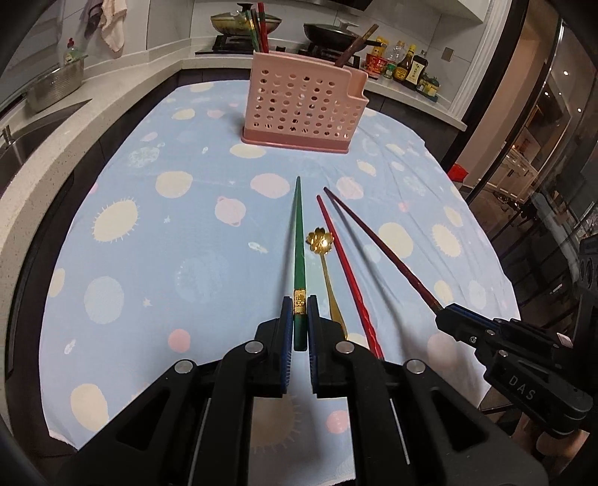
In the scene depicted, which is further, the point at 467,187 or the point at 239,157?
the point at 467,187

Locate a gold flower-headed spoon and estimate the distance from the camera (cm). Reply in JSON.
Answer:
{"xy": [325, 261], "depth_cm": 22.9}

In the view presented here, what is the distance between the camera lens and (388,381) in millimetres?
64

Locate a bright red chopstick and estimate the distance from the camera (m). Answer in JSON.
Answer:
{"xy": [345, 265], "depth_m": 0.228}

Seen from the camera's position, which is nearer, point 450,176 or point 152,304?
point 152,304

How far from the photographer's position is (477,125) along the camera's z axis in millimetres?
865

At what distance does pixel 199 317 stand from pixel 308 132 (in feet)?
0.984

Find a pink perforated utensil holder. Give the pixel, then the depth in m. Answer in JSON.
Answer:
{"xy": [302, 108], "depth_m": 0.295}

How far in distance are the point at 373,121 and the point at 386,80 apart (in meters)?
0.628

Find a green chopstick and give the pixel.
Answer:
(299, 243)

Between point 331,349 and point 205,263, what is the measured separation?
0.505ft

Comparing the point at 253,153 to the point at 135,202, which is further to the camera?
the point at 253,153

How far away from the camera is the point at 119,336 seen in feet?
0.444

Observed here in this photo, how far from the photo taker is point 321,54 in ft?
2.633

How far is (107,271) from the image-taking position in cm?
16.3

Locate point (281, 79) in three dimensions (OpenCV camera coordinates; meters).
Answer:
(-0.024, -0.220, 0.253)

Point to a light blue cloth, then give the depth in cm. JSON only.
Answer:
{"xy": [149, 232], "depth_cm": 20.0}

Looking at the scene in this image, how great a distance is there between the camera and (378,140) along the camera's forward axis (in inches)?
17.79

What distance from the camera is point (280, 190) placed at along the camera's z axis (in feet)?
0.907

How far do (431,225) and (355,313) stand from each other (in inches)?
8.23

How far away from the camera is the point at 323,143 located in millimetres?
352

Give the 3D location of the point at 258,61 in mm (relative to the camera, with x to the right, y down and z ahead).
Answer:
(-54, -237, 228)
